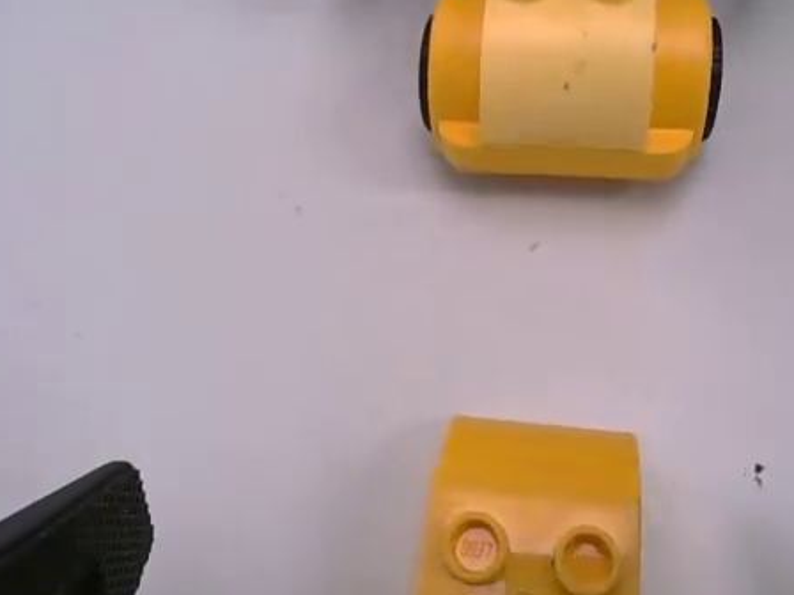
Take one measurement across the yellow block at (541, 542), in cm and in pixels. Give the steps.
Actual span ≈ 3.0 cm
Edges: (426, 541), (638, 544)
Span in pixels = √((638 - 426)² + (544 - 541)²) = 212 px
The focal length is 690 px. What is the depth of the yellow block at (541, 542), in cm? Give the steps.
Distance = focal length × actual span / span in pixels = 690 × 3.0 / 212 = 9.8 cm
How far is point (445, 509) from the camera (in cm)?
10.2
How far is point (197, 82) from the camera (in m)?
0.179
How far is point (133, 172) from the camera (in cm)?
16.6
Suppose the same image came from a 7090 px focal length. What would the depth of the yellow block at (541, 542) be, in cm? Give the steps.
Distance = focal length × actual span / span in pixels = 7090 × 3.0 / 212 = 100.3 cm
